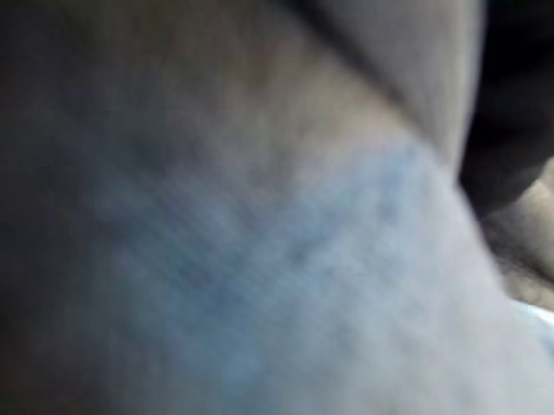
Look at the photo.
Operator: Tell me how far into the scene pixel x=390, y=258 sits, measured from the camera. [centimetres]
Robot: 6.7 cm
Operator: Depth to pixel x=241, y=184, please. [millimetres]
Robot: 64 mm
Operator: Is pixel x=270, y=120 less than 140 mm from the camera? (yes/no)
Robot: Yes
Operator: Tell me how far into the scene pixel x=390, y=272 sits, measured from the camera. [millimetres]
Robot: 65 mm
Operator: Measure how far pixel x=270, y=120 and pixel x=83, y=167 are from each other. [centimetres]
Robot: 4.2 cm
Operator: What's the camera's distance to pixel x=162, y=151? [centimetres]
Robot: 6.2 cm
